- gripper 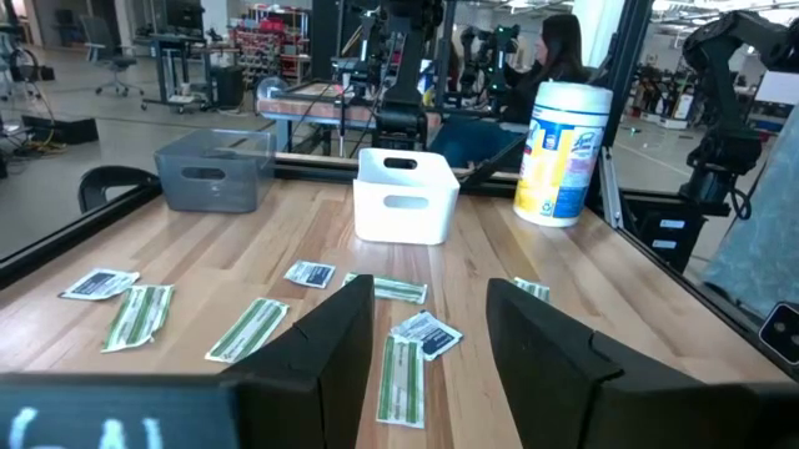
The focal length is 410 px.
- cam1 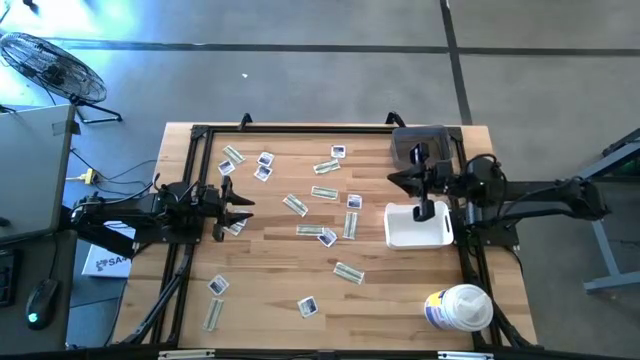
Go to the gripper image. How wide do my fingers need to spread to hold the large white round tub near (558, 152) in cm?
10.4
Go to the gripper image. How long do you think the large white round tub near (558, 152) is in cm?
21.4
